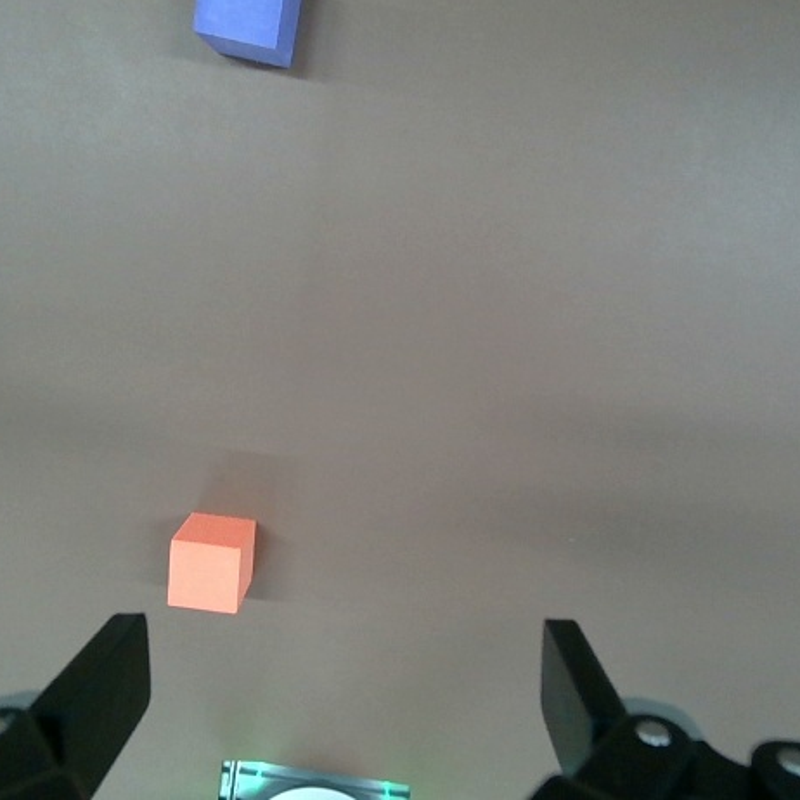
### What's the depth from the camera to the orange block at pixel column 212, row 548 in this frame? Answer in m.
Approximately 0.565 metres.

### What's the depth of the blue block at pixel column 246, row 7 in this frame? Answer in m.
Approximately 0.464 metres.

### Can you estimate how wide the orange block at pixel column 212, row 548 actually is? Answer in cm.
Approximately 6.9 centimetres.

